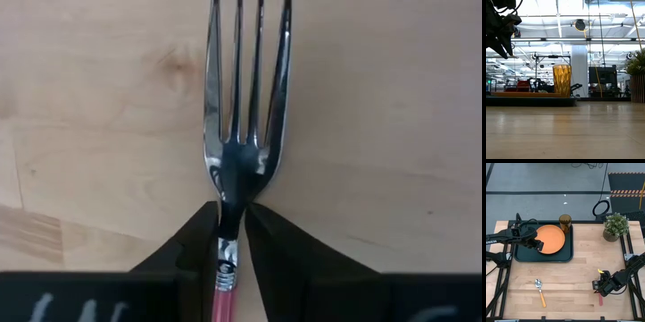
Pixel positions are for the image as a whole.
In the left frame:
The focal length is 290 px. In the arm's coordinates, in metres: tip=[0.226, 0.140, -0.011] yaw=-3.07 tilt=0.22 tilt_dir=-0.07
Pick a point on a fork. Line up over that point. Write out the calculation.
Fork: pixel (241, 168)
Where the gripper would land: (232, 211)
Gap right in the picture ≈ 0.002 m
Gap up in the picture ≈ 0.020 m
Picture right, in the arm's axes = (cos(yaw), sin(yaw)) = (cos(-3.07), sin(-3.07)) = (-0.997, -0.072)
Picture up, in the arm's axes = (-sin(yaw), cos(yaw)) = (0.072, -0.997)
Move = gap right * picture right + gap up * picture up = 0.002 * (-0.997, -0.072) + 0.020 * (0.072, -0.997) = (-0.001, -0.020) m
Goal = tip + move = (0.226, 0.140) + (-0.001, -0.020) = (0.225, 0.120) m
Distance to move = sqrt((-0.001)^2 + (-0.020)^2) = 0.02002 m
Lined up before moving (within 0.02 m)? 0.02002 >= 0.02, so no
